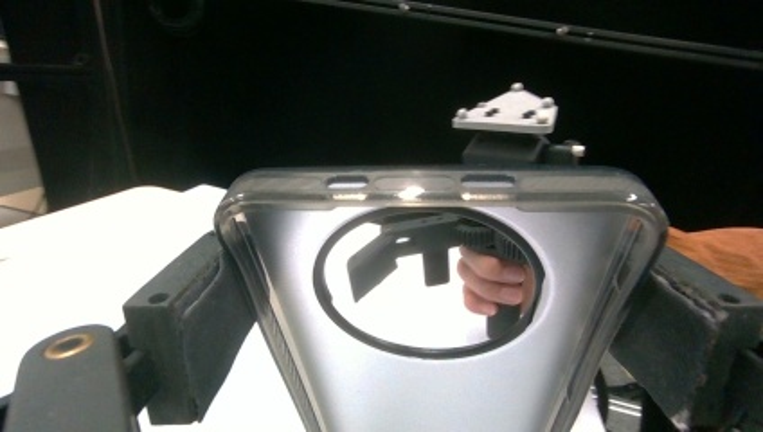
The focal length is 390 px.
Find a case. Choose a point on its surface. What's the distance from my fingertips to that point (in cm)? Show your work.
Where the fingertips would meet: at (415, 241), depth ≈ 11.4 cm
Case: at (398, 364), depth ≈ 8.9 cm
Forward = object depth - fingertip depth = 8.9 - 11.4 = -2.5 cm
Right of the fingertips ≈ -0.6 cm
Down from the fingertips ≈ 2.6 cm
Distance = √(forward² + right² + down²) = √((-2.5)² + (-0.6)² + 2.6²) = 3.7 cm
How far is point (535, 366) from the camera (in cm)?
8.5
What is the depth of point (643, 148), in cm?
102.4
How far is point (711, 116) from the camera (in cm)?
95.7
